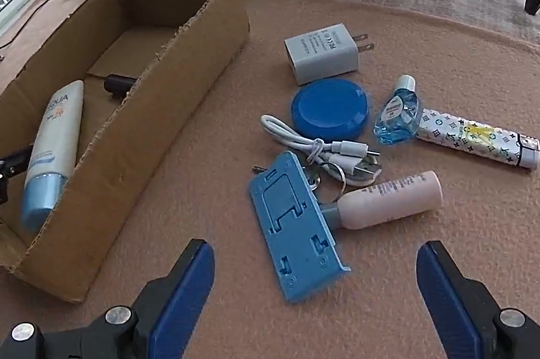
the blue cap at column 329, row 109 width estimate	48 mm.
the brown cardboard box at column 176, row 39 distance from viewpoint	197 mm.
